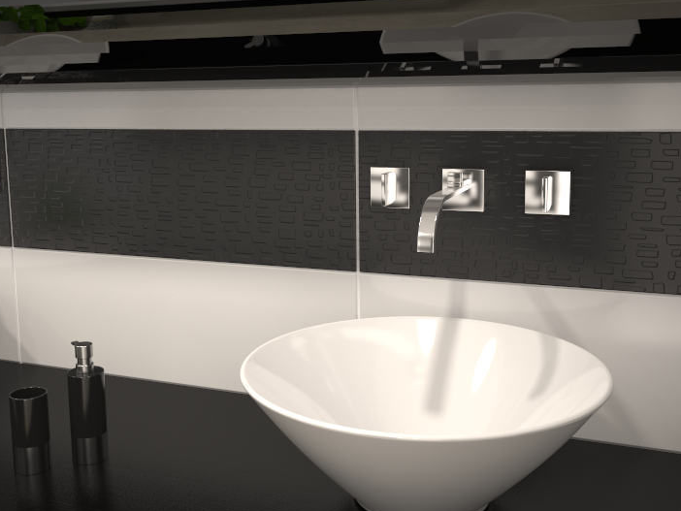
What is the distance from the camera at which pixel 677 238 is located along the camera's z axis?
1470 mm

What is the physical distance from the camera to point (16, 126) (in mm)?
1922

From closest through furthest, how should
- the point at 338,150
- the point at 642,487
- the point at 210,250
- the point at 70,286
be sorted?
the point at 642,487
the point at 338,150
the point at 210,250
the point at 70,286

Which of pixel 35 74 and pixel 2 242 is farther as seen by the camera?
pixel 2 242

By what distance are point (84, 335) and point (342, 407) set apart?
764mm

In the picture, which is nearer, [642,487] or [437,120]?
[642,487]

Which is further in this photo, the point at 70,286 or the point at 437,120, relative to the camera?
the point at 70,286

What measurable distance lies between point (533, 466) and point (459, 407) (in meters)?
0.31

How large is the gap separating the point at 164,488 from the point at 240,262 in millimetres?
526

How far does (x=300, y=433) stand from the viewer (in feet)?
3.83

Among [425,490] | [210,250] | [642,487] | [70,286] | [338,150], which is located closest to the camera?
[425,490]

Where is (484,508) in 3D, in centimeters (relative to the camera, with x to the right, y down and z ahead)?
(22, 38, 133)

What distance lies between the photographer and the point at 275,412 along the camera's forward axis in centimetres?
117

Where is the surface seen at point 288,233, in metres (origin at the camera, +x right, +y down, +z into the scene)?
(-0.10, -0.05, 1.73)

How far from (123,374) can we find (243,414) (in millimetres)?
376

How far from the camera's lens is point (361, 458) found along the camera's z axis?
1.13 metres

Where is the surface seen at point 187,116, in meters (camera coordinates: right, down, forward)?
(-0.32, -0.29, 1.76)

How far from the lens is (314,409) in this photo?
1430mm

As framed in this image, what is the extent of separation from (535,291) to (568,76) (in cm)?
40

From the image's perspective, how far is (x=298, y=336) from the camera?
1514 millimetres

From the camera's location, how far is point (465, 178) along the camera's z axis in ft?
5.14

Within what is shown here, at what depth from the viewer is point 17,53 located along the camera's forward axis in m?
1.64

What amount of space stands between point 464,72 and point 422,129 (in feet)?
0.66
